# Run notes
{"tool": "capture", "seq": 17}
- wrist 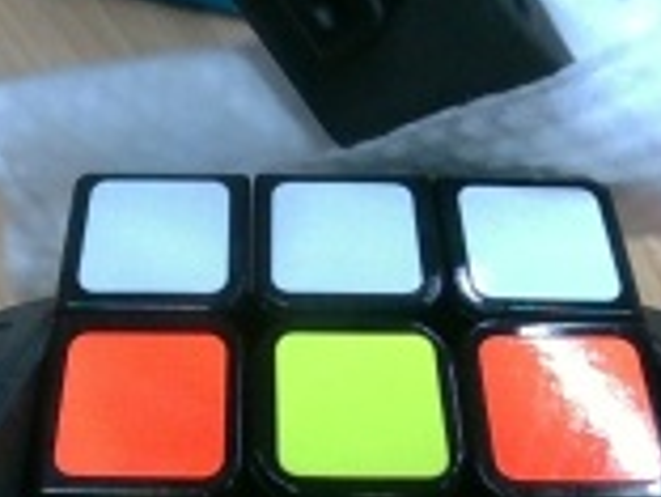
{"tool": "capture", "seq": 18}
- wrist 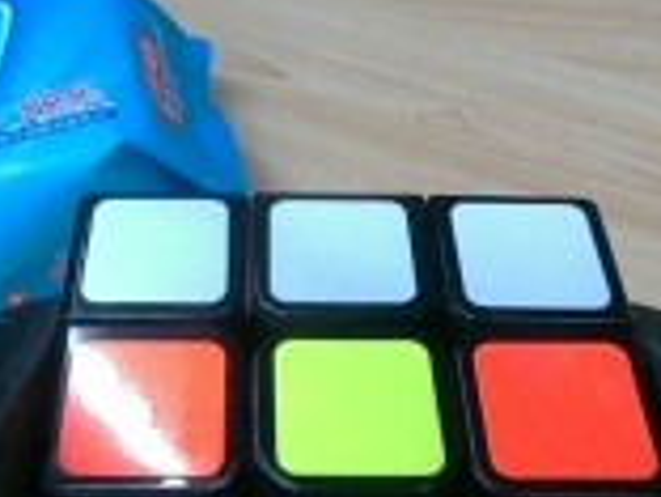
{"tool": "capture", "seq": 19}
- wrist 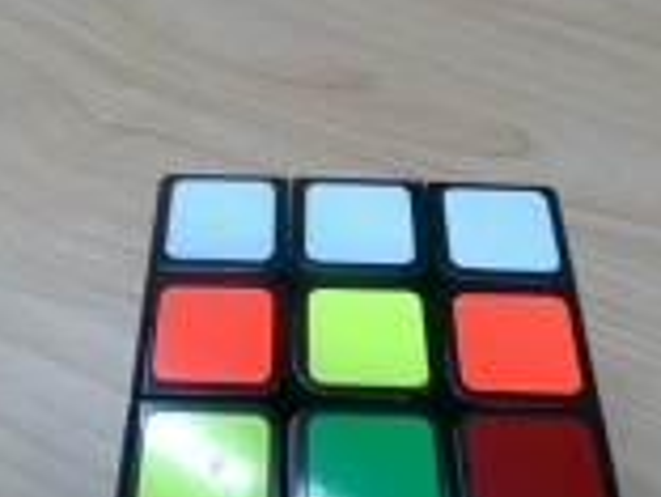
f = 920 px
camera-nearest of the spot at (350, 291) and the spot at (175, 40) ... the spot at (350, 291)
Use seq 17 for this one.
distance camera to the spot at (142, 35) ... 250mm
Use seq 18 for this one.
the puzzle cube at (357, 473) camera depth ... 69mm
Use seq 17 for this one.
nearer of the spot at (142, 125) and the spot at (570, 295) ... the spot at (570, 295)
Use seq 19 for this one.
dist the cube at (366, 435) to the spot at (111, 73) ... 153mm
